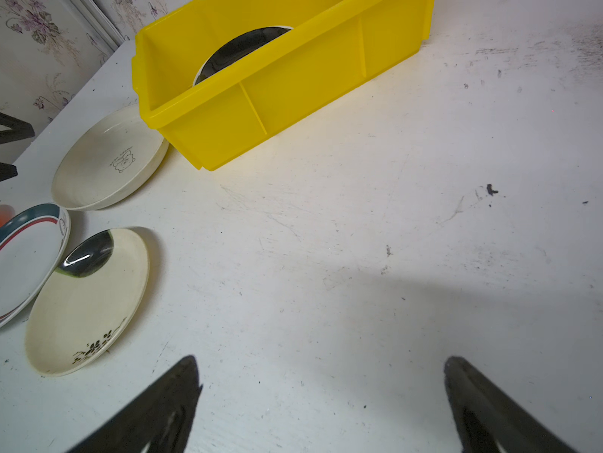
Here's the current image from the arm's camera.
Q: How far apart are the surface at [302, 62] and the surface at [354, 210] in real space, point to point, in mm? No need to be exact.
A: About 169 millimeters
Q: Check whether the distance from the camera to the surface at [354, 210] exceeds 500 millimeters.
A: No
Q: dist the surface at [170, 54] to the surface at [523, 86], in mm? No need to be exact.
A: About 496 millimeters
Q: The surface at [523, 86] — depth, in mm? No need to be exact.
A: About 264 millimeters
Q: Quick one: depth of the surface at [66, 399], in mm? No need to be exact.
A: About 267 millimeters
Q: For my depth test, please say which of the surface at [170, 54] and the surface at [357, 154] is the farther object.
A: The surface at [170, 54]
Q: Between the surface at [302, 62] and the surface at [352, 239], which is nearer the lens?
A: The surface at [352, 239]
